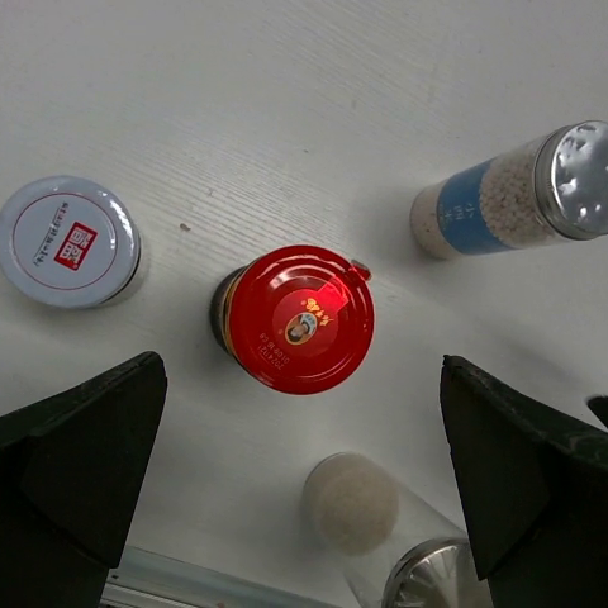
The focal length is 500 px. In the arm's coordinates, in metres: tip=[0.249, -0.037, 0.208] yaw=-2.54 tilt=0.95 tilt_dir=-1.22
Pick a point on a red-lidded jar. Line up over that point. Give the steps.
Red-lidded jar: at (293, 313)
Where the gripper would land: (258, 352)
Error right in the image ≈ 0.015 m
Error up in the image ≈ 0.016 m
Image right, in the arm's axes = (cos(yaw), sin(yaw)) = (cos(-2.54), sin(-2.54)) = (-0.824, -0.566)
Image up, in the arm's axes = (-sin(yaw), cos(yaw)) = (0.566, -0.824)
Move = error right × image right + error up × image up = 0.015 × (-0.824, -0.566) + 0.016 × (0.566, -0.824) = (-0.003, -0.022) m
Target = tip + move = (0.249, -0.037) + (-0.003, -0.022) = (0.246, -0.059) m
Distance to move = √((-0.003)² + (-0.022)²) = 0.022 m
Lined up before the move (within 0.02 m)? 0.022 ≥ 0.02, so no
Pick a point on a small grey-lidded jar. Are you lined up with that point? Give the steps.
Small grey-lidded jar: at (569, 186)
Where the gripper would land: (258, 352)
Error right in the image ≈ 0.145 m
Error up in the image ≈ 0.077 m
Image right, in the arm's axes = (cos(yaw), sin(yaw)) = (cos(-2.54), sin(-2.54)) = (-0.824, -0.566)
Image up, in the arm's axes = (-sin(yaw), cos(yaw)) = (0.566, -0.824)
Move = error right × image right + error up × image up = 0.145 × (-0.824, -0.566) + 0.077 × (0.566, -0.824) = (-0.076, -0.146) m
Target = tip + move = (0.249, -0.037) + (-0.076, -0.146) = (0.173, -0.183) m
Distance to move = √((-0.076)² + (-0.146)²) = 0.165 m
Lined up (within 0.02 m)? 0.165 ≥ 0.02, so no
